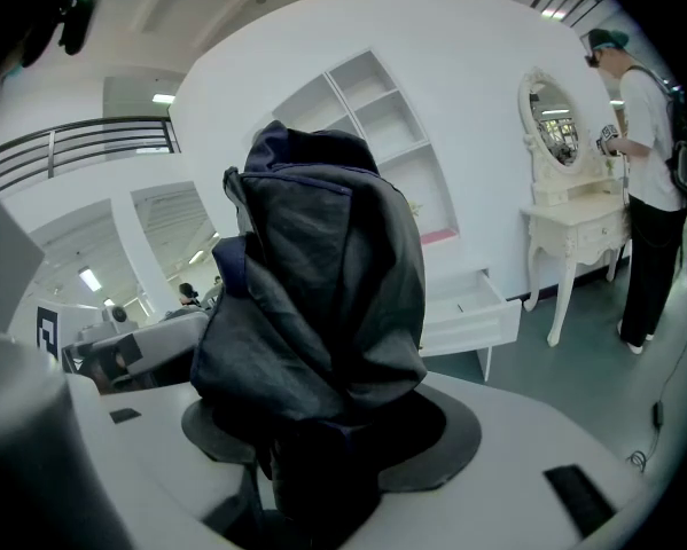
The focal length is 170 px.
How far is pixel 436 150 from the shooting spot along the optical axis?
2.262 ft

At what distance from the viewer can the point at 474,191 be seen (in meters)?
0.717

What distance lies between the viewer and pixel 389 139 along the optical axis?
90.4 centimetres

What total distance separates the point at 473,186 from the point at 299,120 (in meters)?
1.184

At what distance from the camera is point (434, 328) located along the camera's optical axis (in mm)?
454

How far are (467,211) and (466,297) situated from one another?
0.467 metres

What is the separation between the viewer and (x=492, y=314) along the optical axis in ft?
1.249

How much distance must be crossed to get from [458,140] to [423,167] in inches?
11.58

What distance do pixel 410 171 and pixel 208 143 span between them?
192.8 centimetres

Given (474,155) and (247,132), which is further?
(247,132)

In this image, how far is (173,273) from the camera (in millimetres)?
4009

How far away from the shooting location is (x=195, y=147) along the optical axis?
4.183 feet

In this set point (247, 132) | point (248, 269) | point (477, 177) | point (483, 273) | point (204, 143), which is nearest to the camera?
point (248, 269)

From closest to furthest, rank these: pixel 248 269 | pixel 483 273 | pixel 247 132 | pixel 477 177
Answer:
pixel 248 269 < pixel 483 273 < pixel 477 177 < pixel 247 132

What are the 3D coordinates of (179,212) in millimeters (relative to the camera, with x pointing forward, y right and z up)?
(1926, -2471, 964)

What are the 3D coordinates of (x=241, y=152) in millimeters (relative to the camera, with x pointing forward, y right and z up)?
(1197, -882, 1079)

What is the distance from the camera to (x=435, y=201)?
984 millimetres

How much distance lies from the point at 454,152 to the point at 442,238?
0.453 meters

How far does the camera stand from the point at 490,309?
0.381 m

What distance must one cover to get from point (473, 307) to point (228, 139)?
212.5 cm

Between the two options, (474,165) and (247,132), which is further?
(247,132)

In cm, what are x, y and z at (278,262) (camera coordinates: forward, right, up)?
(7.3, -2.9, 0.5)

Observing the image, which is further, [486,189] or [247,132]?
[247,132]
